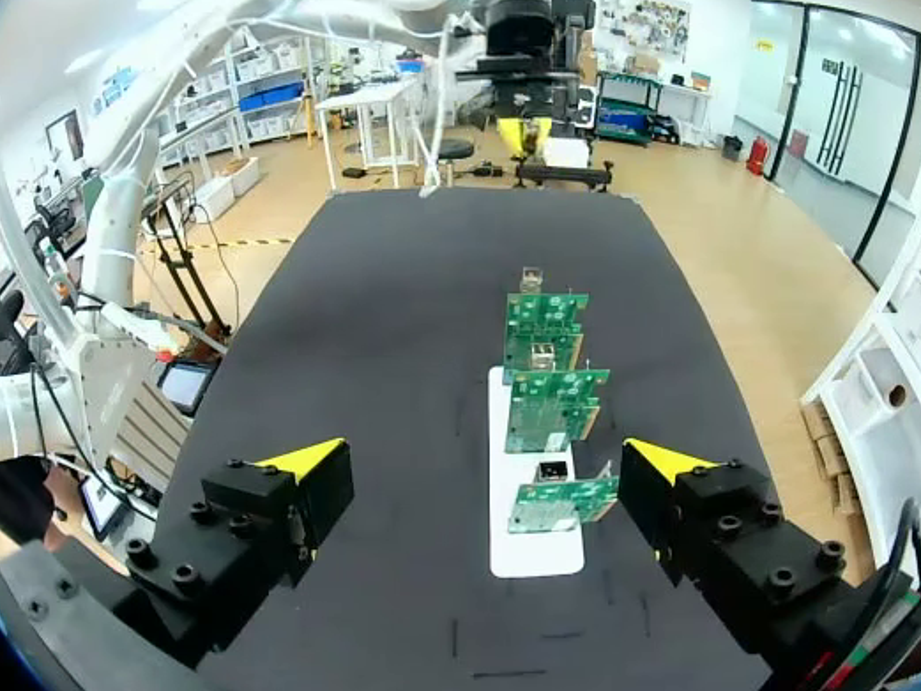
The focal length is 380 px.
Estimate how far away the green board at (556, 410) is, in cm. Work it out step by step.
Actual span: about 6.7 cm
Edges: (509, 410), (598, 410)
Span in the image = 598 - 509 = 89 px
Depth = focal length * actual span / span in the image = 380 * 6.7 / 89 = 28.6 cm
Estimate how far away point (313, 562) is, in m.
0.247
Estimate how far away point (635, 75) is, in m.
3.459
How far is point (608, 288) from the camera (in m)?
0.537
